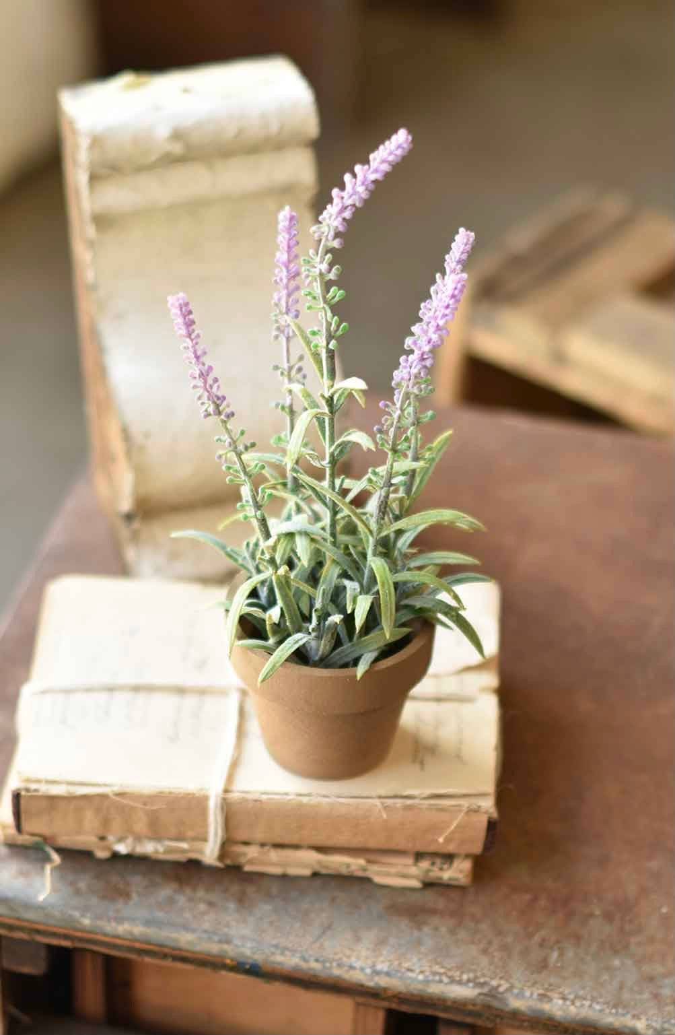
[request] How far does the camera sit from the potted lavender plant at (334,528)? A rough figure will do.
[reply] Estimated at 66 centimeters.
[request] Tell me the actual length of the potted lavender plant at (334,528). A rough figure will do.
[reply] 21 centimeters end to end.
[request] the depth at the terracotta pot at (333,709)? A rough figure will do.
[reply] Roughly 65 centimeters from the viewpoint.
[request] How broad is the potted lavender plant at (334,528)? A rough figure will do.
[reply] It measures about 10 centimeters.
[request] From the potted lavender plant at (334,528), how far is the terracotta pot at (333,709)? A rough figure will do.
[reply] 6 centimeters
